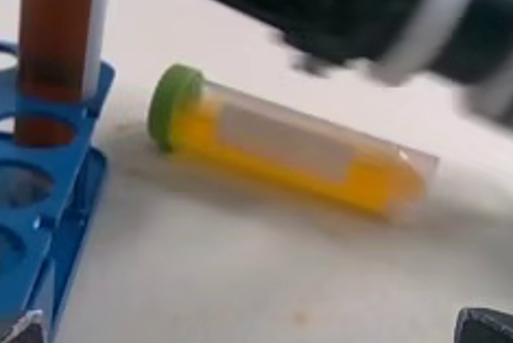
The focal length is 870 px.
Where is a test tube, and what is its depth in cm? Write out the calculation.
Location: (252, 136)
Endpoints: (154, 100), (420, 198)
Size in the image = sqrt((420 - 154)**2 + (198 - 100)**2) = 283 px
Real size ~ 11.3 cm
Distance from the camera = focal length * real size / size in the image = 870 * 11.3 / 283 = 34.7 cm
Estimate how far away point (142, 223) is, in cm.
31.8
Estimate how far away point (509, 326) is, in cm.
9.0
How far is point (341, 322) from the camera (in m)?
0.28
